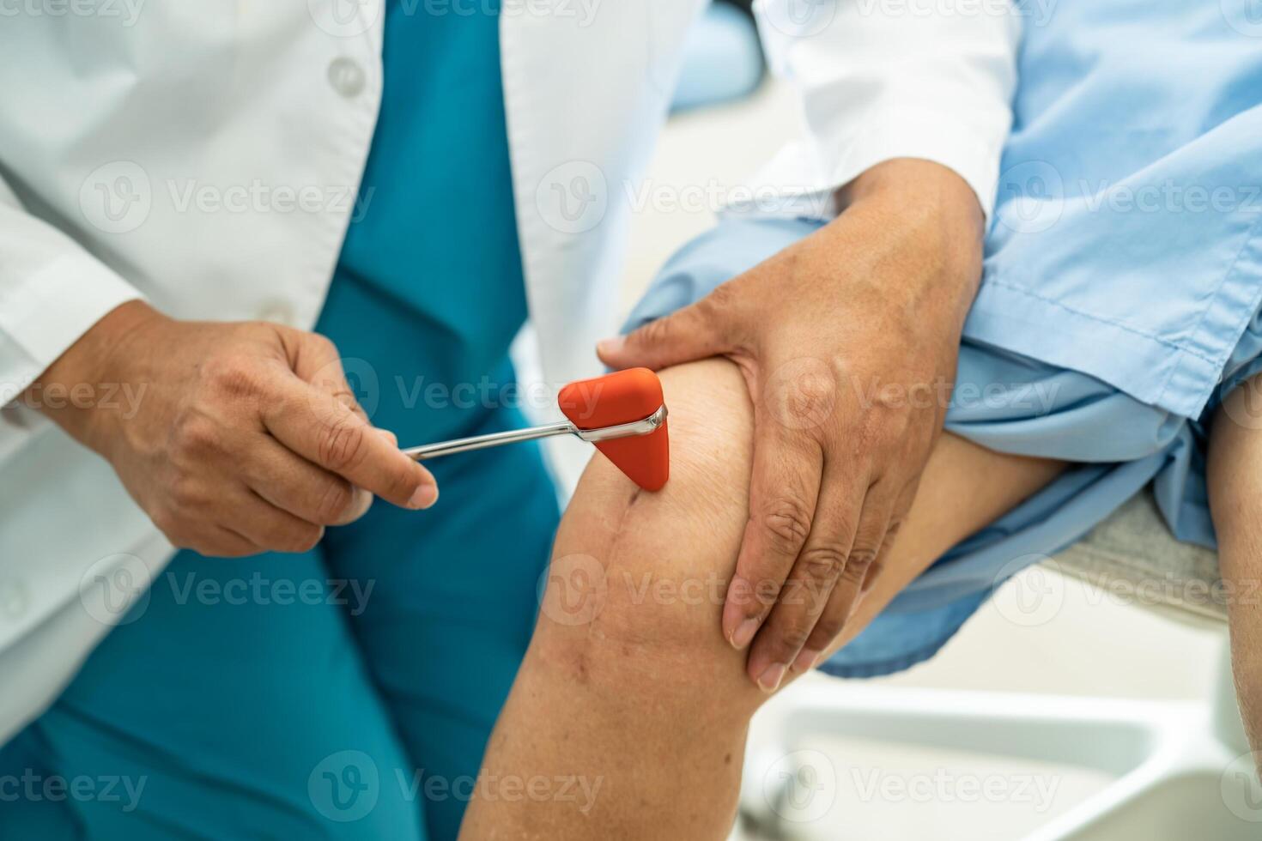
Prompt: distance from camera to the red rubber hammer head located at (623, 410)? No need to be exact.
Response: It's about 521 millimeters away.

